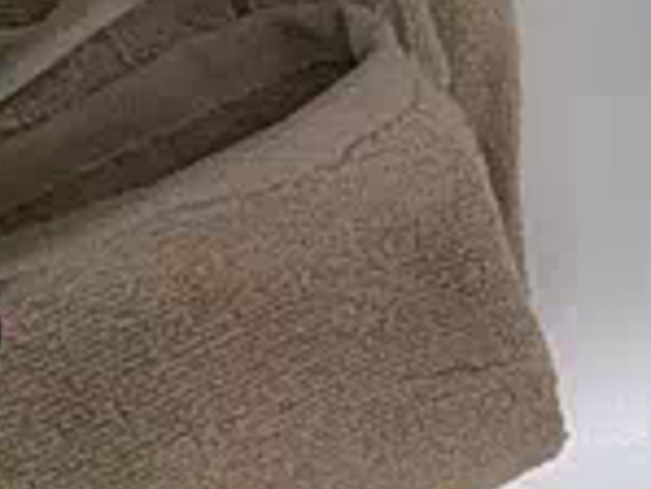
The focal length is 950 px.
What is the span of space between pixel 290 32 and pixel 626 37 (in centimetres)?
11.1

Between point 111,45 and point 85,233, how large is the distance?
41mm

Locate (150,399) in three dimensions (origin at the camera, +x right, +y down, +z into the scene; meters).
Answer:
(-0.040, 0.035, 0.219)

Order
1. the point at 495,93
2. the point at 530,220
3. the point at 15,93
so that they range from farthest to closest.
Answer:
the point at 530,220
the point at 495,93
the point at 15,93

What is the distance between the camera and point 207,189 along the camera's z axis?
207 millimetres

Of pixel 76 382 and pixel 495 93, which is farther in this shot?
pixel 495 93

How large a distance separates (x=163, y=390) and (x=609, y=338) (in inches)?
5.91

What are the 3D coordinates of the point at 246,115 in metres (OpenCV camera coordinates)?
(-0.018, -0.030, 0.217)

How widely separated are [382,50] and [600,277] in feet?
0.390

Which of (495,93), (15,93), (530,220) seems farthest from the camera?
(530,220)

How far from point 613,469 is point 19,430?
197 mm

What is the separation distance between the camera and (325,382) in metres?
0.233

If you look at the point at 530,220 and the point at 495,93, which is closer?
the point at 495,93

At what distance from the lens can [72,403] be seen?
212 millimetres

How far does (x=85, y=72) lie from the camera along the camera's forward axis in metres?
0.205

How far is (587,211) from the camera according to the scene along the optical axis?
0.930ft

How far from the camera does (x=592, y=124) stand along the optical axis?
27.5 cm

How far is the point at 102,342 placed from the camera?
0.691 ft

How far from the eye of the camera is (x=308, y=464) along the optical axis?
0.777 feet

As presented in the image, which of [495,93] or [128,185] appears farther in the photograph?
[495,93]

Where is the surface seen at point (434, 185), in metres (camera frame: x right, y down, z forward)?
(0.026, -0.014, 0.224)

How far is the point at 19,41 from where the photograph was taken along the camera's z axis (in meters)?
0.199
